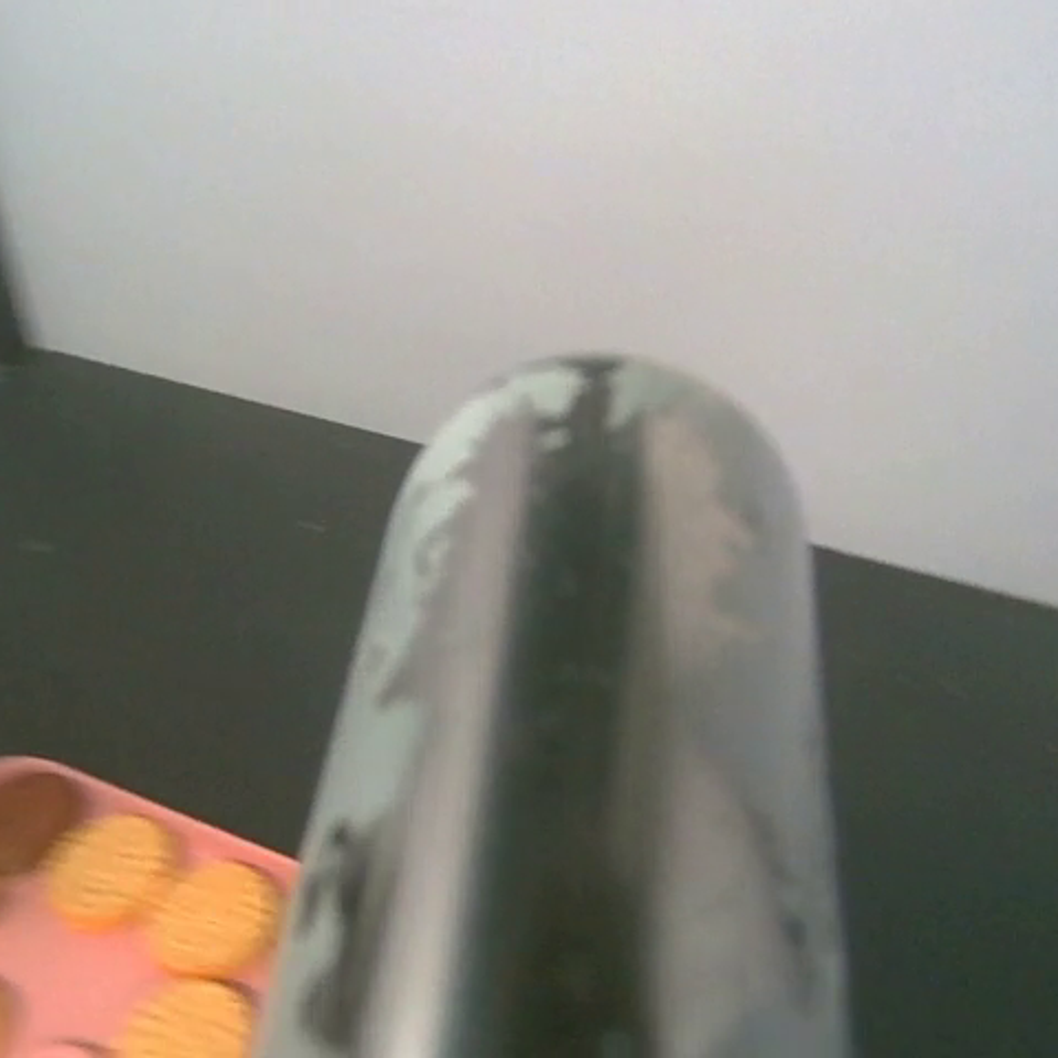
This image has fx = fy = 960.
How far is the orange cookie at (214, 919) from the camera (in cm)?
36.5
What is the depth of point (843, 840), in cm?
39.6
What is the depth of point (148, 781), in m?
0.418
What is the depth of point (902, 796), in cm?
41.4
